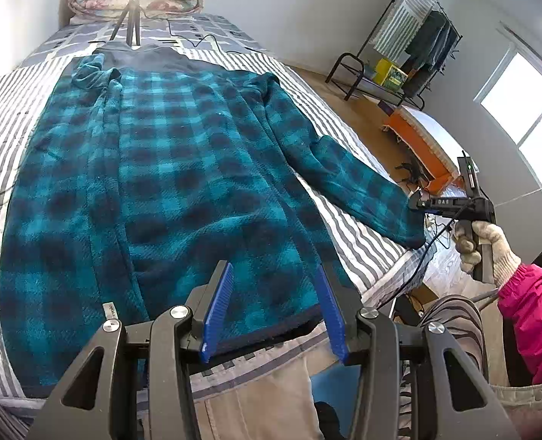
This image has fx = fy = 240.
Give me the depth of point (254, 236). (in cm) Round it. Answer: 22 centimeters
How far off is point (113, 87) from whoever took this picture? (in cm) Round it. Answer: 26 centimeters
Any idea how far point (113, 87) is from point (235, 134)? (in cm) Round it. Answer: 22 centimeters
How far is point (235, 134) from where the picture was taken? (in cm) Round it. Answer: 31 centimeters
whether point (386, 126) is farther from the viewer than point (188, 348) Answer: Yes
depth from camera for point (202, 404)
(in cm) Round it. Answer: 15 centimeters
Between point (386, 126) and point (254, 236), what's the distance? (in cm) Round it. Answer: 195 centimeters
